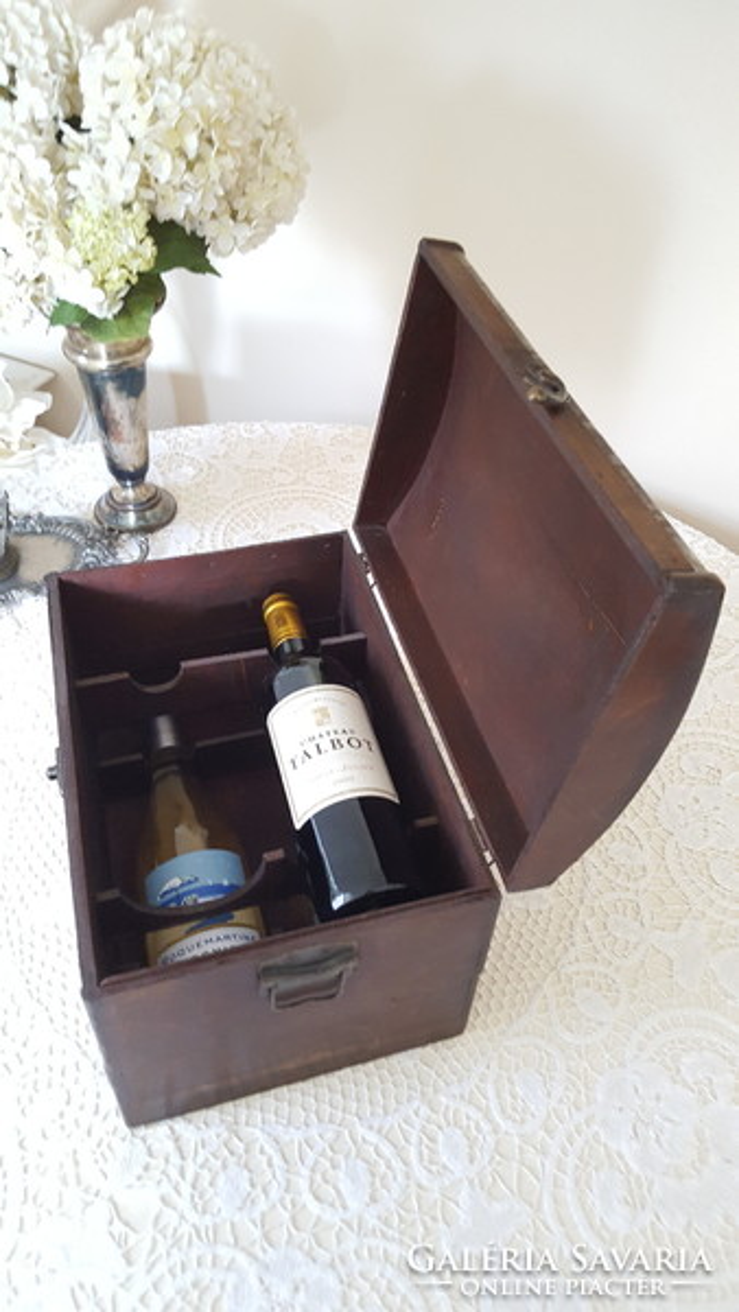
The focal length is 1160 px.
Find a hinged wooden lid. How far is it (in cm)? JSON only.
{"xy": [525, 578], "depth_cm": 79.3}
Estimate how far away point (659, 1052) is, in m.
0.798
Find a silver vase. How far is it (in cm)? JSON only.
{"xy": [121, 429], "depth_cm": 108.7}
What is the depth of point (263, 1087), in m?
0.768
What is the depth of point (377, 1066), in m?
0.788
